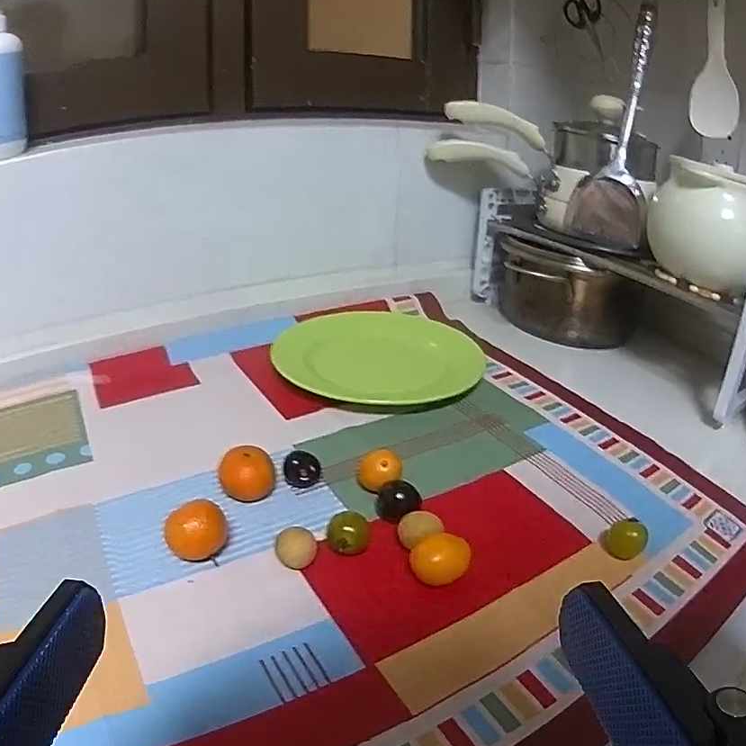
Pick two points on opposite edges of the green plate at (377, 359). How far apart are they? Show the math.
Real size ≈ 22.0 cm
Opposite edges: (269, 350), (486, 367)
Size in the image = √((486 - 269)² + (367 - 350)²) = 218 px
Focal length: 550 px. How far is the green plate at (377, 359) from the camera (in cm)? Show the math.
Distance from the camera = focal length × real size / size in the image = 550 × 22.0 / 218 = 55.5 cm
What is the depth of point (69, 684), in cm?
8.6
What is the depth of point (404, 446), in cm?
45.1
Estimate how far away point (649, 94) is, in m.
0.584
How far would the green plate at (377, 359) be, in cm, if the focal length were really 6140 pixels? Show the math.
Distance from the camera = focal length × real size / size in the image = 6140 × 22.0 / 218 = 619.6 cm
